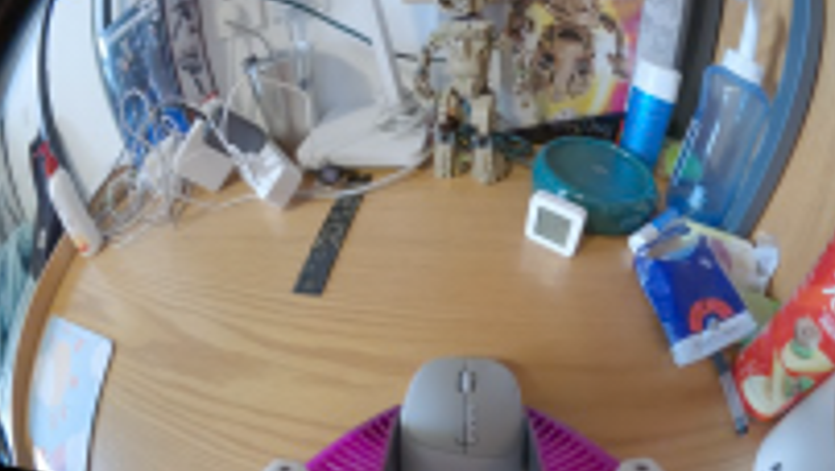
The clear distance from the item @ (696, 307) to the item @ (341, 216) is 9.1in.
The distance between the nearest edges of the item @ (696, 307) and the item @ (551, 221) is 1.8in.
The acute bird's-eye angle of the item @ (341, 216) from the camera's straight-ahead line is 15°.
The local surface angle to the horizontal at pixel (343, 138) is 2°.
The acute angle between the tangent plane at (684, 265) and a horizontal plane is 10°.
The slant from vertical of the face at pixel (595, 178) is 82°.
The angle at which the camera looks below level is 43°.
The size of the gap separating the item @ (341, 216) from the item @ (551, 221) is 5.9in.
